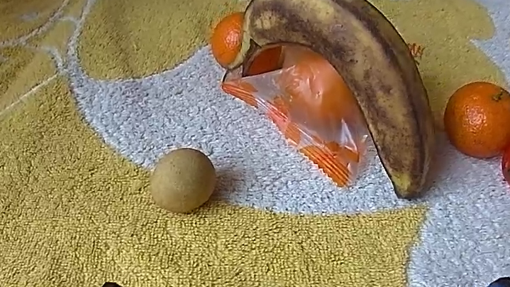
1. Suppose a straight sweep across the picture passes the small orange at column 230, row 40 and then the brown-spotted banana. Does it end on the left or right side?
right
2. Pushing the small tan round fruit at column 184, row 180 over toward the brown-spotted banana: left or right, camera view?
right
